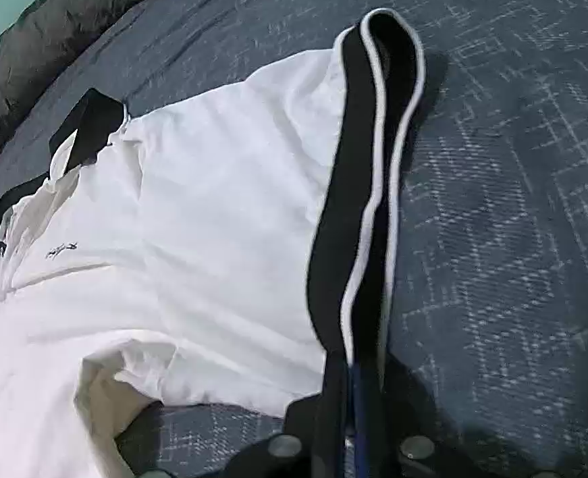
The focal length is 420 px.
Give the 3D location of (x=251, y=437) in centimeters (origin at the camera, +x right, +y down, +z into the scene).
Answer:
(-1.7, 7.0, 13.5)

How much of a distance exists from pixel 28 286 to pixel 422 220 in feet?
1.08

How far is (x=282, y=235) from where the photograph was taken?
15.4 centimetres

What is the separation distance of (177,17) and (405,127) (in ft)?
1.29

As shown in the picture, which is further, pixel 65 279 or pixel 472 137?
pixel 65 279

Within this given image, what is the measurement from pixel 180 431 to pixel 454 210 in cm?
13.9

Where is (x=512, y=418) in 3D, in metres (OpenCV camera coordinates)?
(0.052, 0.044, 0.085)

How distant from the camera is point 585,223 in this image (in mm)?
93

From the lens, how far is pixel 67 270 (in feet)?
0.86

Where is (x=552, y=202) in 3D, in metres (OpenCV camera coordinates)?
(0.073, -0.011, 0.102)

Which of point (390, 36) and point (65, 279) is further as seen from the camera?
point (65, 279)

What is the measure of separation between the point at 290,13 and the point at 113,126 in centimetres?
18.7

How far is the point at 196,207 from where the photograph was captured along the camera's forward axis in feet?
0.62

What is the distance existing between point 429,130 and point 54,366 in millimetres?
248

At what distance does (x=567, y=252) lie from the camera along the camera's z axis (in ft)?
0.31

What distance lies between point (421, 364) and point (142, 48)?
0.48m

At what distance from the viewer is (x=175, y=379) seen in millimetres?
156

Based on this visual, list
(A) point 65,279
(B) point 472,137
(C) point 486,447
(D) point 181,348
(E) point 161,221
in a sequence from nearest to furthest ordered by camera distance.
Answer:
1. (C) point 486,447
2. (B) point 472,137
3. (D) point 181,348
4. (E) point 161,221
5. (A) point 65,279

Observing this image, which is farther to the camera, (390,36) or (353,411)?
(390,36)

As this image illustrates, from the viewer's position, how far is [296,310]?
13.7 centimetres

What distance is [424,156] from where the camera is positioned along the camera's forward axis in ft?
0.45

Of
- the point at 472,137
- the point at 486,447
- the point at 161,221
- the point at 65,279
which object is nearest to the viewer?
the point at 486,447

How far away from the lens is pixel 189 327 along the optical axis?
0.530ft
